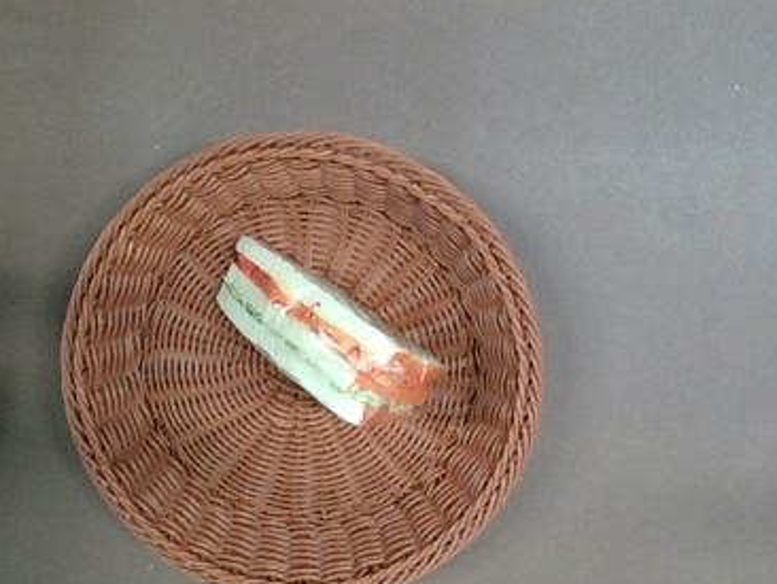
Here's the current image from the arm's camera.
Given the sandwich and the round reddish-brown wicker basket at pixel (151, 464), the object that is smaller in reality is the sandwich.
compared to the sandwich, the round reddish-brown wicker basket at pixel (151, 464) is more to the left in this shot.
the on-screen vertical direction for getting the sandwich to the round reddish-brown wicker basket at pixel (151, 464) is down
